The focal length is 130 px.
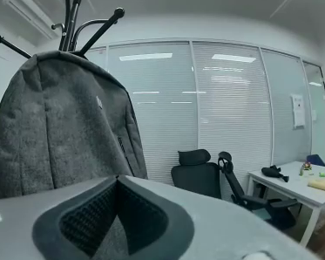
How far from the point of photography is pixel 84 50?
22.0cm

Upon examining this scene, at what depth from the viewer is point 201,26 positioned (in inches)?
59.33

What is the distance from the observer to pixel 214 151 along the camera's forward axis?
1513mm

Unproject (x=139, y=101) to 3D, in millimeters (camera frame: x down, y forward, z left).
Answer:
(-315, 1434, 243)

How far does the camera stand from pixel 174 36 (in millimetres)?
1472

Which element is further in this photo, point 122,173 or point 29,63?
point 122,173

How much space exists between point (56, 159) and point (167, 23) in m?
1.96

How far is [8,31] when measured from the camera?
0.65m

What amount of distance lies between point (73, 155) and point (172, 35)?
71.58 inches

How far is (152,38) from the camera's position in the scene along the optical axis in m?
1.44

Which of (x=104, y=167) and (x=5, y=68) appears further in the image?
(x=5, y=68)

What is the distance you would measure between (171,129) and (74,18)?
1297 millimetres

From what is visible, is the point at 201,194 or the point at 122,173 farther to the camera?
the point at 201,194

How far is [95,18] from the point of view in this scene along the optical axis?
1.34 m

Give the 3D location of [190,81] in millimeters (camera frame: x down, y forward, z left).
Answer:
(-536, 1486, -333)

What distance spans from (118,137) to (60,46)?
11.32 inches

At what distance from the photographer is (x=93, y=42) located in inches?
8.52
